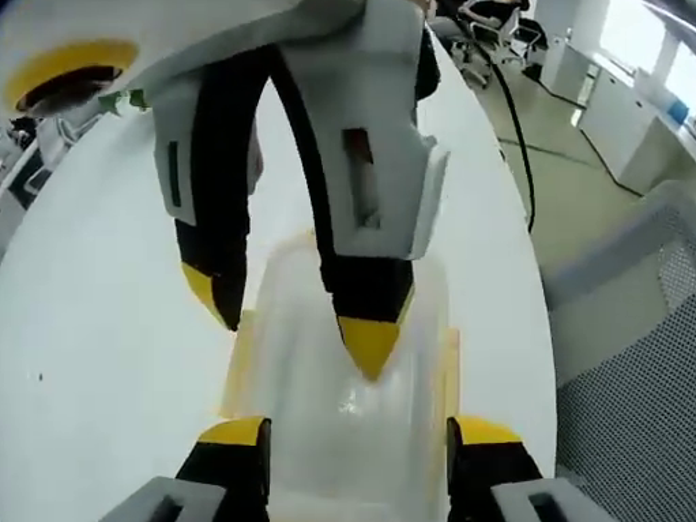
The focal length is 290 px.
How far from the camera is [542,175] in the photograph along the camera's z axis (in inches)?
59.74

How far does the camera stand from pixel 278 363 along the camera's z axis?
210 millimetres

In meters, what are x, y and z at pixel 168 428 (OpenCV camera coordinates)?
(-0.159, 0.137, 0.180)

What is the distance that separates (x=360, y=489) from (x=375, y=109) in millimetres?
214

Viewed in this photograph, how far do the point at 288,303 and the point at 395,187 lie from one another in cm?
19.0

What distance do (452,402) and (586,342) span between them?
6.22 inches

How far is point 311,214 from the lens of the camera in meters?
0.29

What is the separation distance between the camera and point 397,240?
75 millimetres

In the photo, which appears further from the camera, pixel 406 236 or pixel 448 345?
pixel 448 345

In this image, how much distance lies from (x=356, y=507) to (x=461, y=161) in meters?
0.38

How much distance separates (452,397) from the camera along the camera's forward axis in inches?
7.33

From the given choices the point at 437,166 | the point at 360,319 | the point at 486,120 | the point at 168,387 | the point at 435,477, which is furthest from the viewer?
the point at 486,120

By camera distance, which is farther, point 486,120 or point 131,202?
point 486,120

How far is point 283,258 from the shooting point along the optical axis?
263mm

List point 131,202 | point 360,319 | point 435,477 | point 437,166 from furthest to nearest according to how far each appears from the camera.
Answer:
1. point 131,202
2. point 435,477
3. point 360,319
4. point 437,166

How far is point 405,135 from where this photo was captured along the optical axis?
0.06 meters

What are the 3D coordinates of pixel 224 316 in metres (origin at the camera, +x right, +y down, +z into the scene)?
(-0.060, 0.025, 0.127)

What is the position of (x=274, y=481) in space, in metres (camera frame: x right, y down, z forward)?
(-0.058, 0.157, 0.159)

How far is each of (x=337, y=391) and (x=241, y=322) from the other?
0.10 m

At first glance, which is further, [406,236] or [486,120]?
[486,120]

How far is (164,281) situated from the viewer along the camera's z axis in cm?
26.1

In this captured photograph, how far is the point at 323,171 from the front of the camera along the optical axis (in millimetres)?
72

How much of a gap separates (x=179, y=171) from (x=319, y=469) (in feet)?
0.65
